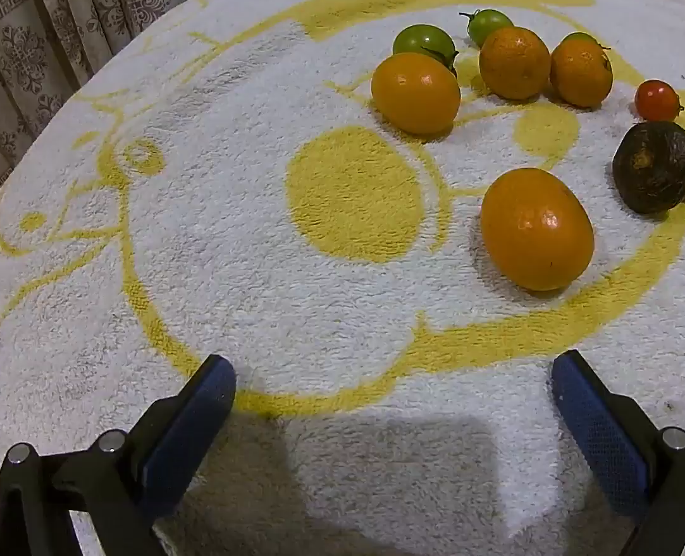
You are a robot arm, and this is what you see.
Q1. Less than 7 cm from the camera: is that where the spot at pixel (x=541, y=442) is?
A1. no

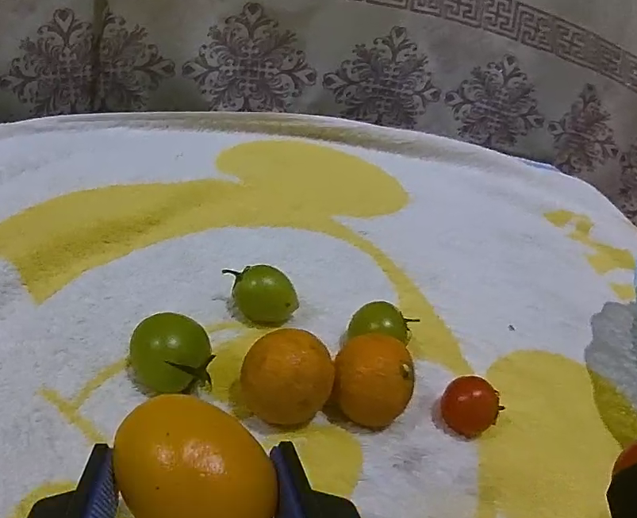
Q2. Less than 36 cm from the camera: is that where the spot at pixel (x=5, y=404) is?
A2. yes

